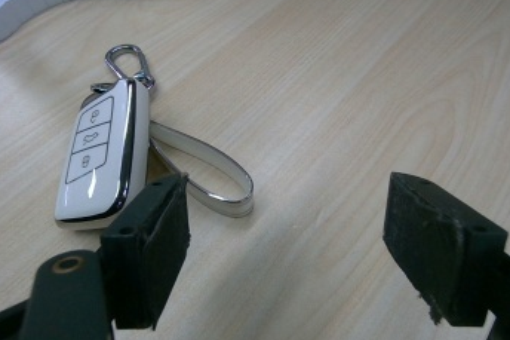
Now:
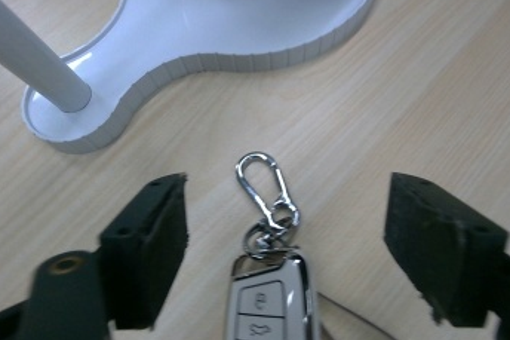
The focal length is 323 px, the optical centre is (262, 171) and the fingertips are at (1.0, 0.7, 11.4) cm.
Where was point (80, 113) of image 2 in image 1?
out of view
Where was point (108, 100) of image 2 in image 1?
out of view
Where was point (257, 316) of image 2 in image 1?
[90, 128]
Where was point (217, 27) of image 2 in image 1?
out of view
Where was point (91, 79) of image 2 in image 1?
out of view
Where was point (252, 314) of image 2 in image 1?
[87, 128]
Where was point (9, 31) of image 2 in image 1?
out of view
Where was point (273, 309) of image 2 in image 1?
[103, 118]
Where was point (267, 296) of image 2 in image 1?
[100, 111]
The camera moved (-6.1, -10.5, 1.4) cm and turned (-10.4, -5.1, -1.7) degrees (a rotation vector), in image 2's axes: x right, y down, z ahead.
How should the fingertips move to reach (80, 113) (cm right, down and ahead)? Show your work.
Same point in image 1: out of view, so can't triangulate
Estimated depth ≈ 17.6 cm
Right of the camera = (x - centre x) · depth / focal length = (80 - 262) · 17.6 / 323 = -9.9 cm
Down from the camera = (y - centre y) · depth / focal length = (113 - 171) · 17.6 / 323 = -3.2 cm
From the fingertips = (right, down, depth) - fingertips = (-9.9, -3.2, 17.6) - (1.0, 0.7, 11.4) = (-10.9, -3.9, 6.2) cm
Is that point where the fingertips would close? no
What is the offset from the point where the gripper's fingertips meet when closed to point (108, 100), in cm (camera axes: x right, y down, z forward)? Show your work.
Same point in image 1: out of view, so can't triangulate
Estimated depth ≈ 17.7 cm
Right of the camera = (x - centre x) · depth / focal length = (108 - 262) · 17.7 / 323 = -8.4 cm
Down from the camera = (y - centre y) · depth / focal length = (100 - 171) · 17.7 / 323 = -3.9 cm
From the fingertips = (right, down, depth) - fingertips = (-8.4, -3.9, 17.7) - (1.0, 0.7, 11.4) = (-9.4, -4.6, 6.3) cm
Is that point where the fingertips would close? no
